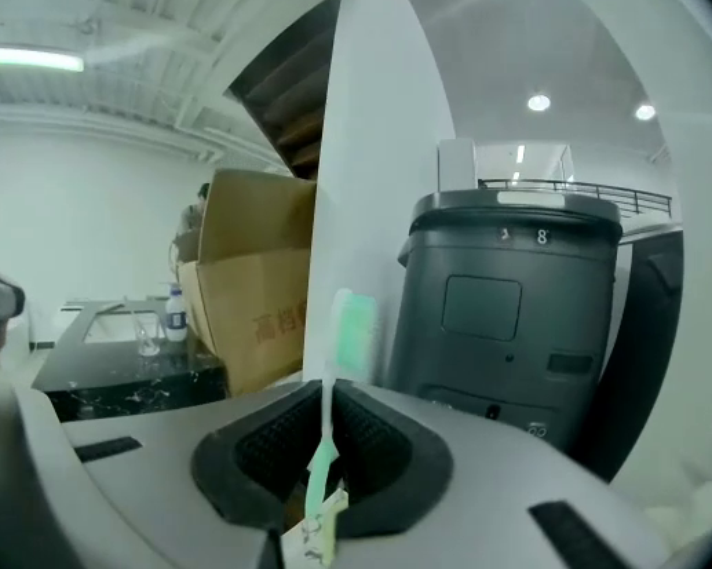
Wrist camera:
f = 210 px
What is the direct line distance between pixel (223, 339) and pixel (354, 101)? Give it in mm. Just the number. 845
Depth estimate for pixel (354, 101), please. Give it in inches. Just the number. 20.4
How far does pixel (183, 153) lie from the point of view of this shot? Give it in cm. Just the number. 192.9
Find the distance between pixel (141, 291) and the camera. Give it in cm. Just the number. 184.1
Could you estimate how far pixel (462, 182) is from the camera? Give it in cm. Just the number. 138.9
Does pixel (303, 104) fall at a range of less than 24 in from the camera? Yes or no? No.
